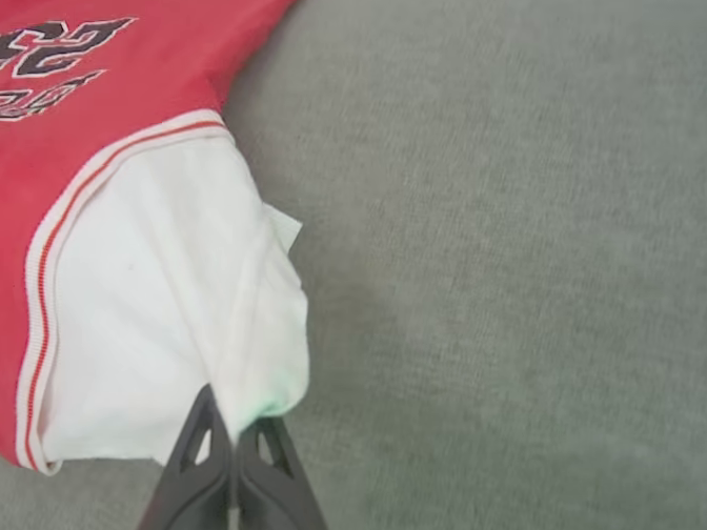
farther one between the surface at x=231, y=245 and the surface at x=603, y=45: surface at x=603, y=45
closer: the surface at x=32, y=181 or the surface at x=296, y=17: surface at x=32, y=181
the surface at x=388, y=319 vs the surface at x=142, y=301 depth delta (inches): 2.5
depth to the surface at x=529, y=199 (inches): 8.6
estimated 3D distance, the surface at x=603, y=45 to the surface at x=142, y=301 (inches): 9.1
